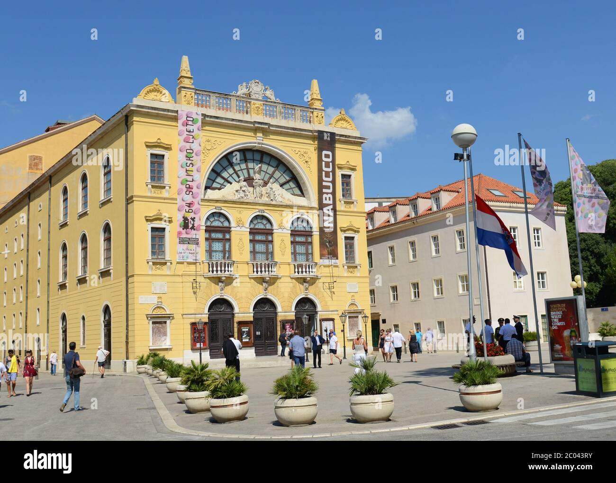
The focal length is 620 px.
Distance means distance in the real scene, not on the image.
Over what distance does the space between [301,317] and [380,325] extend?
544 inches

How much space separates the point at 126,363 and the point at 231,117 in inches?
650

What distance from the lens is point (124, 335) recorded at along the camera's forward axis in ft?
120

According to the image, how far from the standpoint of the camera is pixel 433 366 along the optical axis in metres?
27.6

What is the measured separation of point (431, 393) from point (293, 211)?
1032 inches

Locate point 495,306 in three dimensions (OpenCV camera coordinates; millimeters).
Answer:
(12904, 4486, 43031)

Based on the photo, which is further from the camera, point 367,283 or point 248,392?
point 367,283

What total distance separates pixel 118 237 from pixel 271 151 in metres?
11.5

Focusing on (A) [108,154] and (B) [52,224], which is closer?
(A) [108,154]

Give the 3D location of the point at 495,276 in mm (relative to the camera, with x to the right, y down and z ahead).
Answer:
(13012, 2445, 43281)

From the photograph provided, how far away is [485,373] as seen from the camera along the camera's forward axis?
12797mm

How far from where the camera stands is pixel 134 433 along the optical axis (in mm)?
12734

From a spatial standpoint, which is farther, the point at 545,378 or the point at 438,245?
the point at 438,245

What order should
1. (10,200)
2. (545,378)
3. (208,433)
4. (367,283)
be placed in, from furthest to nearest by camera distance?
(10,200)
(367,283)
(545,378)
(208,433)

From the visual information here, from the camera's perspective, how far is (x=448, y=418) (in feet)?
40.1

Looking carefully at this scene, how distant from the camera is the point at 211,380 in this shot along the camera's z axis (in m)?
14.1

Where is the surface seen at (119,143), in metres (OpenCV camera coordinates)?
(-11.65, -6.04, 38.56)

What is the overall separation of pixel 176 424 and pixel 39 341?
4108 cm

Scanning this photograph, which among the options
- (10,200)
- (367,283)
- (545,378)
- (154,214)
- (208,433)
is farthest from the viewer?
(10,200)

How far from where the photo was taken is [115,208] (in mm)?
38562

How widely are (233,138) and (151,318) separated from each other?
1267 cm

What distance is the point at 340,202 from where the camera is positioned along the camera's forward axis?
4378 centimetres

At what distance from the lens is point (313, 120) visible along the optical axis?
1730 inches
